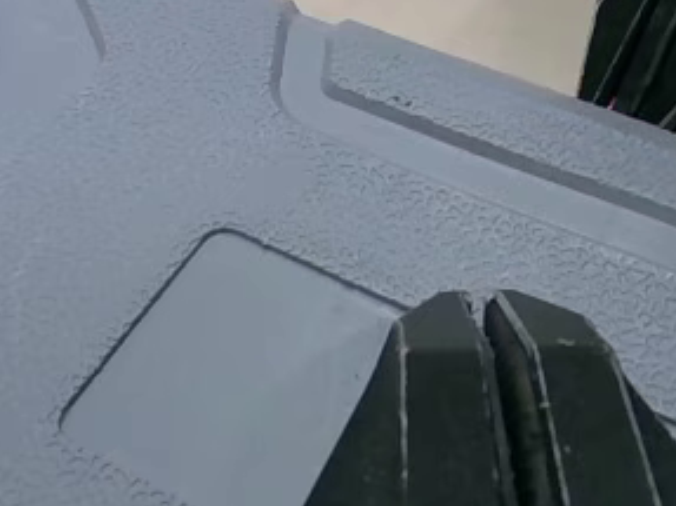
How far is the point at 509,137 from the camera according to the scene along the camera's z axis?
125 millimetres

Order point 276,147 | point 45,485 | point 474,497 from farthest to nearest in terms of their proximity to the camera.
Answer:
1. point 276,147
2. point 45,485
3. point 474,497

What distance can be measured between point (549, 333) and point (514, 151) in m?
0.05

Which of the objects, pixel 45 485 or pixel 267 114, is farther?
pixel 267 114

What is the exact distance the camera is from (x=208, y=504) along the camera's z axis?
95 mm

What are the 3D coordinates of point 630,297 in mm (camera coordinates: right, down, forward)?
(34, 5, 106)

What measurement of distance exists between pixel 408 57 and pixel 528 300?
0.06 meters

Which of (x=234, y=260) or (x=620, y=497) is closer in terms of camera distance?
(x=620, y=497)

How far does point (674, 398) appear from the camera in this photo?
0.10 m

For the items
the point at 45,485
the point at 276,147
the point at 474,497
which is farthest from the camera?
the point at 276,147

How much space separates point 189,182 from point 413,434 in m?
0.07

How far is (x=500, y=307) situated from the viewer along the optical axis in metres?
0.08

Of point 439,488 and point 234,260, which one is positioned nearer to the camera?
point 439,488

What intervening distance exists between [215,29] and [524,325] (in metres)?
0.08

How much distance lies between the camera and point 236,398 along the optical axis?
104mm

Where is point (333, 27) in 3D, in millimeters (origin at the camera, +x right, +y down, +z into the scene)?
(0, -33, 141)

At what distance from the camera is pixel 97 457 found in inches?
3.94

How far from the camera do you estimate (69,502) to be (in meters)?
0.10

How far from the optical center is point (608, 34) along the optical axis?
146 mm

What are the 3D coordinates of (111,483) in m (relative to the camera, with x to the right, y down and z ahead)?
(-0.024, 0.024, 0.098)

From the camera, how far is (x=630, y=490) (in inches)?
2.42

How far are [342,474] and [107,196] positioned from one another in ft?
0.23
